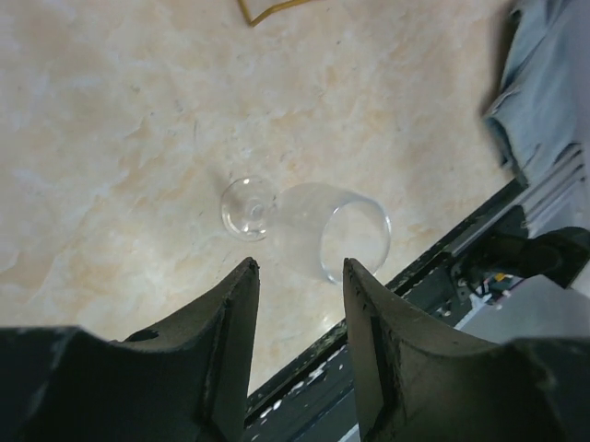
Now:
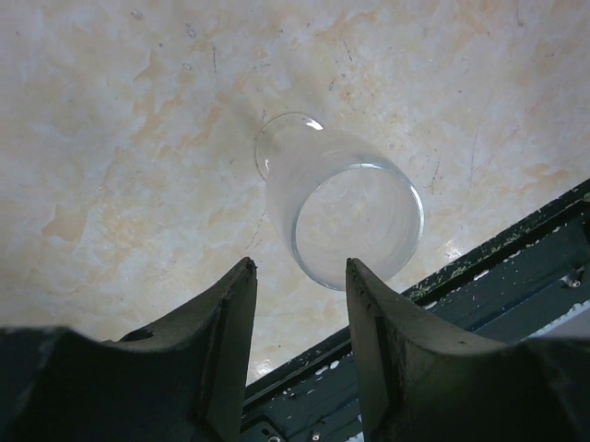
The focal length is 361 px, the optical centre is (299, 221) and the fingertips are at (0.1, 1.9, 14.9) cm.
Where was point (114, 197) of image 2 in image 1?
[86, 243]
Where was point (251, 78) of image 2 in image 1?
[222, 147]
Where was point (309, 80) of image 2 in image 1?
[266, 153]
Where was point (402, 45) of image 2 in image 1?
[329, 135]
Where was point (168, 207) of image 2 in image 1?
[138, 254]
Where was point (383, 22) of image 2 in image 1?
[318, 117]
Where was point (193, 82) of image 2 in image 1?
[175, 145]
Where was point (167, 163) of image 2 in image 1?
[143, 213]
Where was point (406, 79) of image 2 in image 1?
[332, 158]
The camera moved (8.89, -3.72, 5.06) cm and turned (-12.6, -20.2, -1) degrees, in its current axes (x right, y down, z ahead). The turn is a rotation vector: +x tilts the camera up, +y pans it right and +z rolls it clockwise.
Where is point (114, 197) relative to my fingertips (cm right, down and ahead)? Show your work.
In image 1: (86, 243)
Lens distortion: small
Corrected for the turn = (86, 243) rotated by (12.6, 20.2, 1) degrees = (232, 162)
Parallax in x = 232 - 114 = 118 px
Pixels from centre = 232 - 299 = -67 px
Depth = (focal length × move right - pixels from centre × move ahead) / parallax = (361 × 8.89 - (-67) × 5.06) / 118 = (3209.29 - (-339.02)) / 118 = 3548.31 / 118 = 30.1 cm
Right of the camera ≈ -15.6 cm
Down from the camera ≈ -2.0 cm
Offset = (right, down, depth) - fingertips = (-15.6, -2.0, 30.1) - (0.1, 1.9, 14.9) = (-15.7, -3.9, 15.2) cm
If I closed now, would that point be between the fingertips? no
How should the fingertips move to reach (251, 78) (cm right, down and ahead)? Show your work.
In image 1: (222, 147)
Lens distortion: small
Corrected for the turn = (222, 147) rotated by (12.6, 20.2, 1) degrees = (353, 59)
Parallax in x = 353 - 251 = 102 px
Pixels from centre = 353 - 299 = 54 px
Depth = (focal length × move right - pixels from centre × move ahead) / parallax = (361 × 8.89 - 54 × 5.06) / 102 = (3209.29 - 273.24) / 102 = 2936.05 / 102 = 28.8 cm
Right of the camera = (x - centre x) × depth / focal length = (251 - 299) × 28.8 / 361 = -3.8 cm
Down from the camera = (y - centre y) × depth / focal length = (78 - 221) × 28.8 / 361 = -11.4 cm
Offset = (right, down, depth) - fingertips = (-3.8, -11.4, 28.8) - (0.1, 1.9, 14.9) = (-3.9, -13.3, 13.9) cm
If I closed now, would that point be between the fingertips? no
